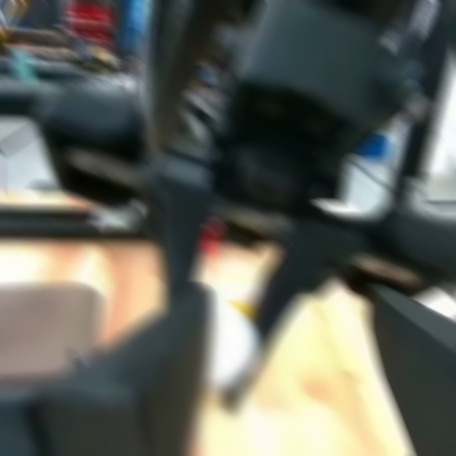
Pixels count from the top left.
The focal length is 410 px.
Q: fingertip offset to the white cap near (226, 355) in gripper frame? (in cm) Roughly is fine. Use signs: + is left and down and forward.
(+2, +3, +2)

